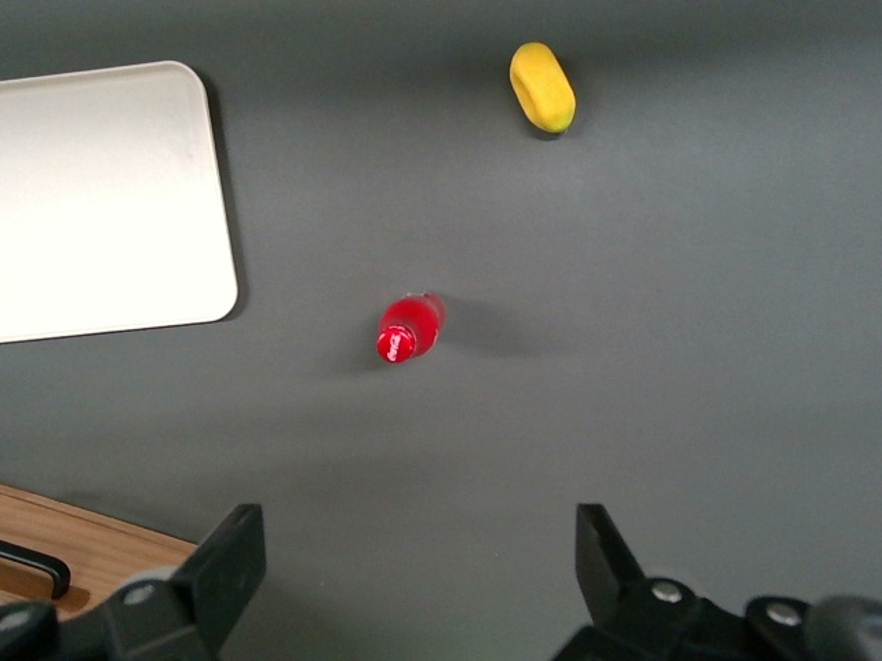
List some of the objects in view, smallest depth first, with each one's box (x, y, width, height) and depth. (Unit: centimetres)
1. red bottle: [376, 293, 69, 71], 46.5 cm
2. yellow mango: [510, 43, 66, 91], 48.7 cm
3. white tray: [0, 62, 237, 280], 57.0 cm
4. wooden drawer box: [0, 485, 196, 135], 57.2 cm

